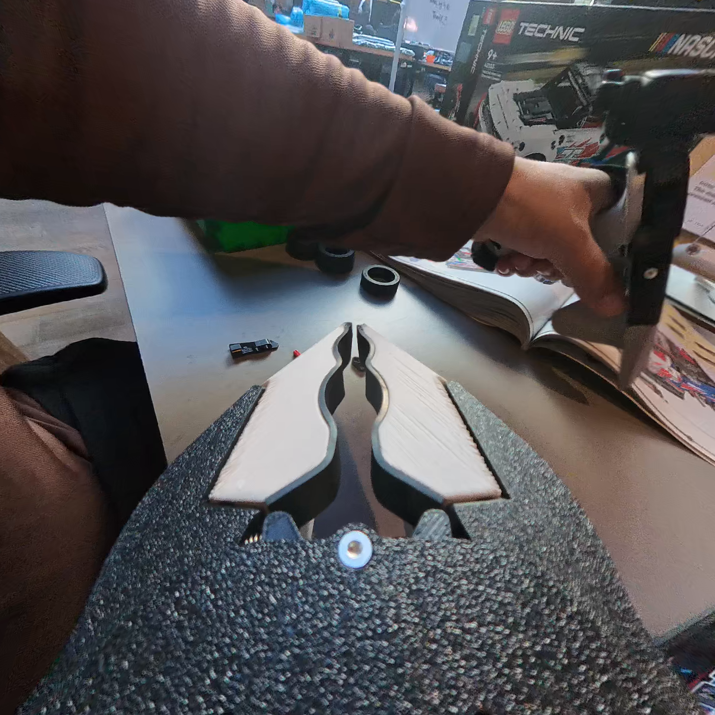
Input: So how far away from us is the surface at (669, 395) in this picture (centimeters)? Just the number.
Output: 26.8
Input: nearer the camera? the surface at (163, 177) or the surface at (257, 362)
Output: surface at (163, 177)
Input: how far between the surface at (373, 298) and the surface at (565, 107)
In centimeters, please. Just the number.
Output: 47.9
Input: How far into the scene is the surface at (565, 107), counting from the camera (centimeters)? Just the number.
Output: 47.5
Input: Where along the depth axis is the surface at (373, 298), counting from the camera (centimeters)? Just the number.
Output: 32.5
Input: The surface at (277, 244) and the surface at (361, 127): which one is nearer to the camera?
Output: surface at (361, 127)
Input: how far away is the surface at (277, 244) from the surface at (257, 362)
In centimeters, please. Just the number.
Output: 19.7
Input: Compute the norm of the vector from the surface at (361, 127) to the surface at (669, 395). In centimeters, please. Just the number.
Output: 33.6
